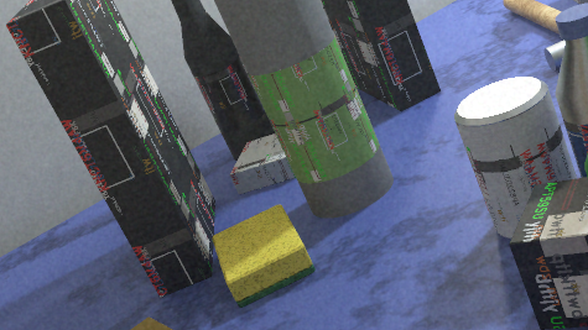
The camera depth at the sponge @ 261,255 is 835 mm.
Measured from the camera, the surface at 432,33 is 1318 mm away.
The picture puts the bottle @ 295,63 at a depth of 851 mm.
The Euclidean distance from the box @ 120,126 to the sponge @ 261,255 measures 167 mm.
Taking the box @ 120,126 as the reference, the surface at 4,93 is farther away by 361 mm.
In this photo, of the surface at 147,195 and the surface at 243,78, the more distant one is the surface at 243,78.
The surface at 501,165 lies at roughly 699 mm from the camera.
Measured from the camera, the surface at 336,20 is 1171 mm away.
